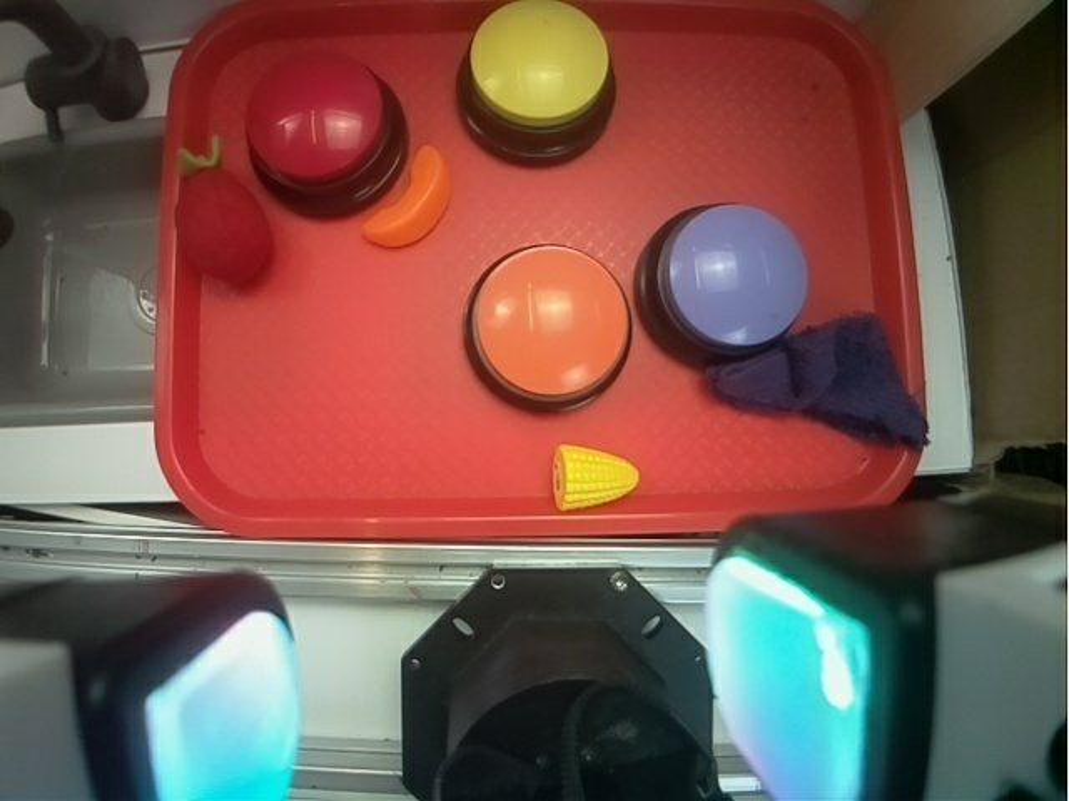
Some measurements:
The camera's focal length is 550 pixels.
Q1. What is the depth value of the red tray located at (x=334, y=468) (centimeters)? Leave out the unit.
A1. 28.8

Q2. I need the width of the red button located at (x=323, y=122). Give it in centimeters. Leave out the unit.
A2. 7.3

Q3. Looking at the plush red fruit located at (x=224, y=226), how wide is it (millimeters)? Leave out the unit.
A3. 45

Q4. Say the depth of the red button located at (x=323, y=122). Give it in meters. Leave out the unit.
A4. 0.263

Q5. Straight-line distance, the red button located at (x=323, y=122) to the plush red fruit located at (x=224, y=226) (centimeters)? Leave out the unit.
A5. 7.0

